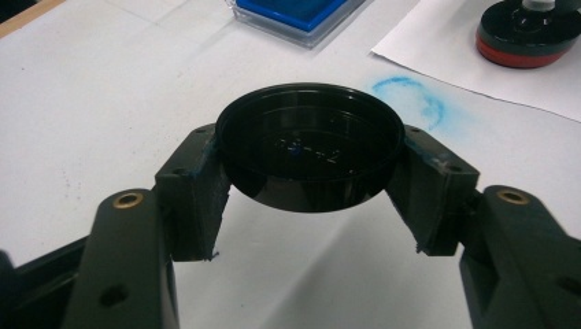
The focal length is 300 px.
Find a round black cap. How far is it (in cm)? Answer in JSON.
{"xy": [311, 145], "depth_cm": 9.5}
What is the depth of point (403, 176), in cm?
8.1
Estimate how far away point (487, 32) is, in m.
0.182
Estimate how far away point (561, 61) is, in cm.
18.3
